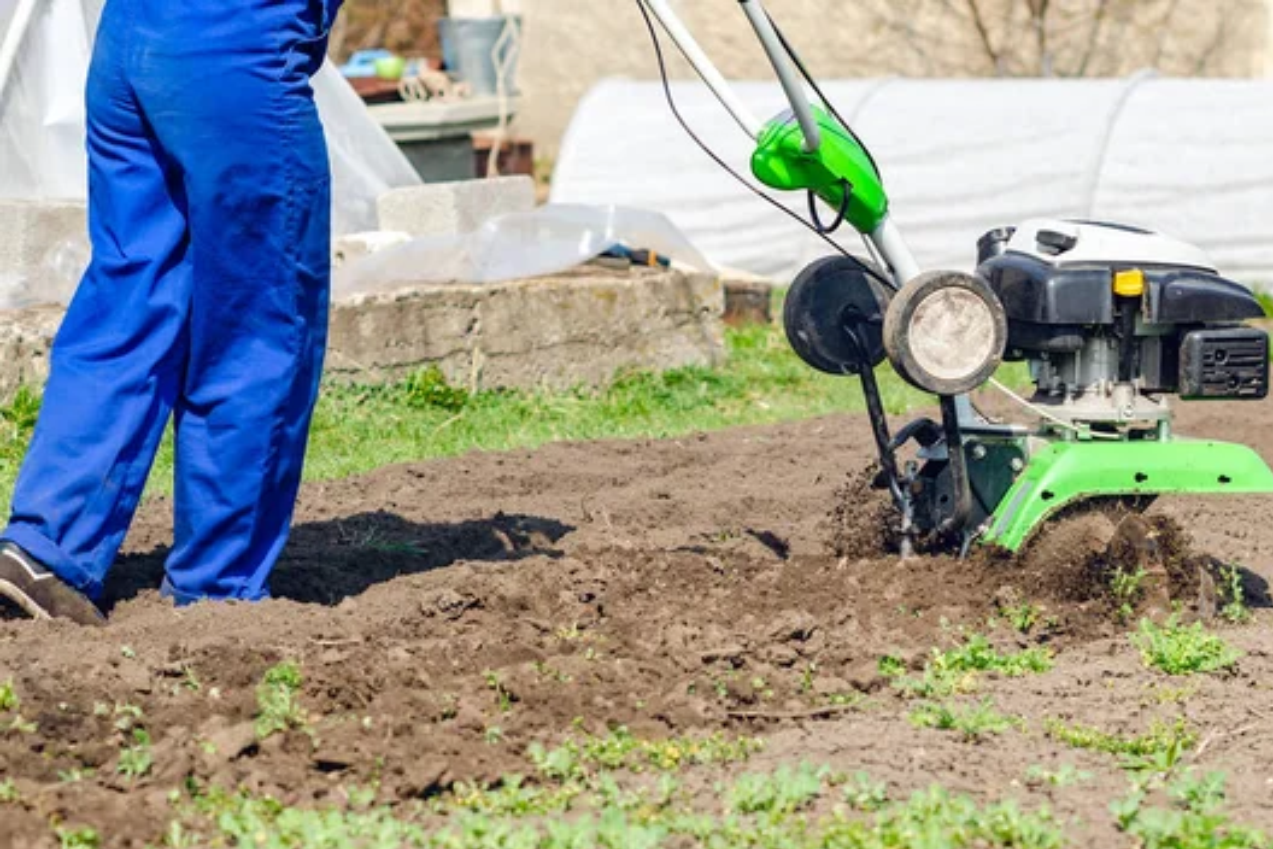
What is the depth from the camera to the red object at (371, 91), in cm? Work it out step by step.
Edges: (347, 81), (398, 81)
Physical size across the view ≈ 30.5 cm
Size in the image = 398 - 347 = 51 px
Focal length ≈ 4430 px
Distance from the camera = focal length · physical size / size in the image = 4430 · 30.5 / 51 = 2649.3 cm
